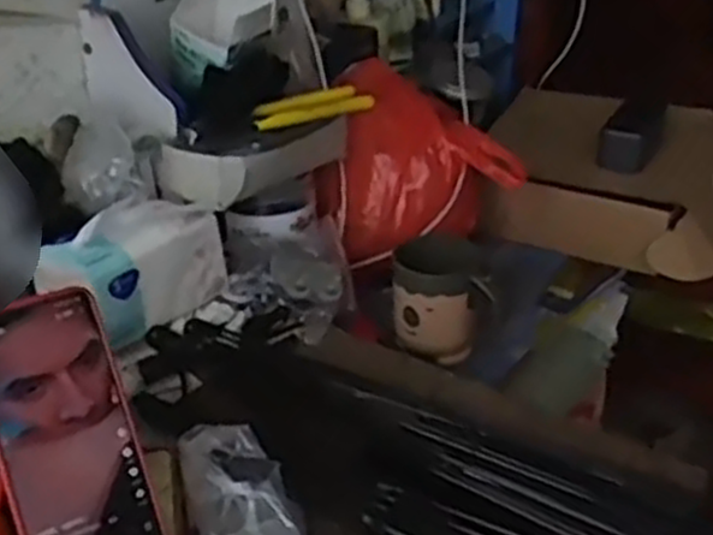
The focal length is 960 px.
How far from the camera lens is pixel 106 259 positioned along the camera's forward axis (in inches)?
30.70

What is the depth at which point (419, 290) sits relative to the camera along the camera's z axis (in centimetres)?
89.7

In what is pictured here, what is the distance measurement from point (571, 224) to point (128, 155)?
1.713 ft

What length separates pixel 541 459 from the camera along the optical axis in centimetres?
69.4

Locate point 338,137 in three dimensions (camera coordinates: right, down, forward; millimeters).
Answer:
(-19, -138, 1015)

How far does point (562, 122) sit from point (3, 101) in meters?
0.816

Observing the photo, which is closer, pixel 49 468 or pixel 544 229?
pixel 49 468

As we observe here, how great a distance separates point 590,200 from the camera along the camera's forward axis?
1.080 metres

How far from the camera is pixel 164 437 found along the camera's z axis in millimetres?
728

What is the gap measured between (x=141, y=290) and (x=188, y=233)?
0.214ft

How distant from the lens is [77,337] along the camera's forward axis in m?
0.559

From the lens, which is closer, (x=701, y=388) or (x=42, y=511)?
(x=42, y=511)

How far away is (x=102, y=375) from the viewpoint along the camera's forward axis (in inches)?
22.09

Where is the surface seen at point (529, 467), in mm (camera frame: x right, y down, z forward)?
(121, 140, 678)

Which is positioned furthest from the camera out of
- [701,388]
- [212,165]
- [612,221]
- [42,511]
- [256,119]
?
[701,388]

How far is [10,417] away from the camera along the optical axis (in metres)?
0.533

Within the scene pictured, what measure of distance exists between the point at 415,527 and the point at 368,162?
1.550ft

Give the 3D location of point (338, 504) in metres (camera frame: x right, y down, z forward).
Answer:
(-0.013, 0.163, 0.661)

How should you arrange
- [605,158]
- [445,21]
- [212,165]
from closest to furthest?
[212,165] < [605,158] < [445,21]

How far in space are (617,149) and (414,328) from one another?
0.429 meters

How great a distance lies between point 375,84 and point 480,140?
0.128 m

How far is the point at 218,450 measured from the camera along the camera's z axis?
0.639 metres
